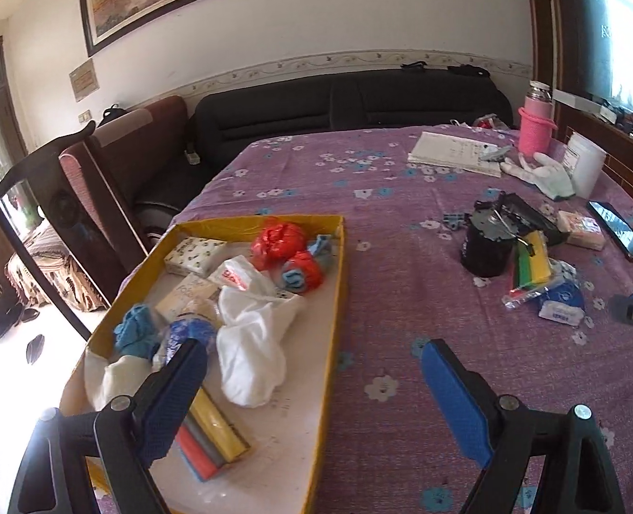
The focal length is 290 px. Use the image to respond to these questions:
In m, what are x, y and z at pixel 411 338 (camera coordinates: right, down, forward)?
(0.083, 0.071, 0.239)

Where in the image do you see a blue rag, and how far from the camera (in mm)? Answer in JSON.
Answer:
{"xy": [134, 330], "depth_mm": 230}

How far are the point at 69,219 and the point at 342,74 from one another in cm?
151.2

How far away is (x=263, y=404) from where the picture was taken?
0.671 feet

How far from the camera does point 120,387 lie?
0.577 ft

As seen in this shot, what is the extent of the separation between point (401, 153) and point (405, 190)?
0.190 metres

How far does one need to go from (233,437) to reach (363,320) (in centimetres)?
15.4

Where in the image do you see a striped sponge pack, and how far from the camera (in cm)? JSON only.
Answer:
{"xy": [210, 439], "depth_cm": 16.5}

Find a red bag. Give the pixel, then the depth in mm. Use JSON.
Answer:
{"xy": [276, 238], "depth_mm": 322}

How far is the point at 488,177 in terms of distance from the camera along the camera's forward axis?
0.456 meters

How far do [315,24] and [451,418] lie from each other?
74.11 inches

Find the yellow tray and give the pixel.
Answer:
(333,320)

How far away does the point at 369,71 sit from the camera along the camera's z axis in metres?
1.412

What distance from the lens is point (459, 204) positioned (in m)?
0.389

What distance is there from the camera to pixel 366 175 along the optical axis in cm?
49.8

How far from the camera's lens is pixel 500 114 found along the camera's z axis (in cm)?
128.1

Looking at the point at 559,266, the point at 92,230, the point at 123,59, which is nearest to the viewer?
the point at 559,266

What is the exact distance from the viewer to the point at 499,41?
1.183 meters

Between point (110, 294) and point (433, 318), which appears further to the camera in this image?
point (110, 294)

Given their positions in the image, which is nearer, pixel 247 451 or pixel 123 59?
pixel 247 451

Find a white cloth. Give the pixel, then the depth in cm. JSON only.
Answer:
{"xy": [252, 349], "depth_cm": 20.5}

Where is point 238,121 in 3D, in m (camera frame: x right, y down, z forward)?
(-0.446, -0.771, 1.493)
